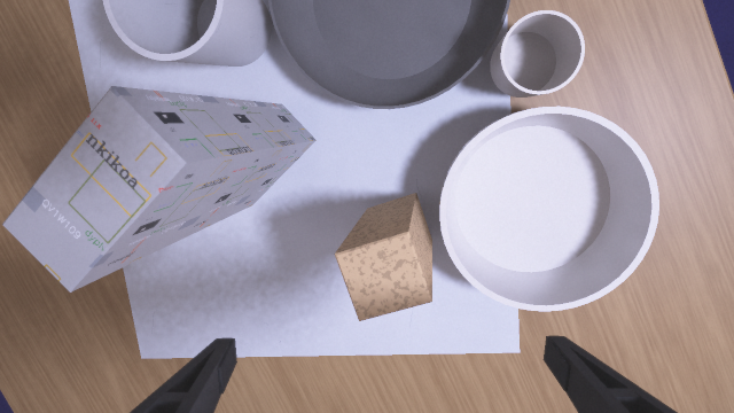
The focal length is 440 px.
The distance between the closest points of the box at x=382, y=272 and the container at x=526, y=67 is 7.6 cm.
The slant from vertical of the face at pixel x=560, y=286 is 10 deg.
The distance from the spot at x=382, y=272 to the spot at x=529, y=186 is 12.1 cm.
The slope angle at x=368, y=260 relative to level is 0 deg.
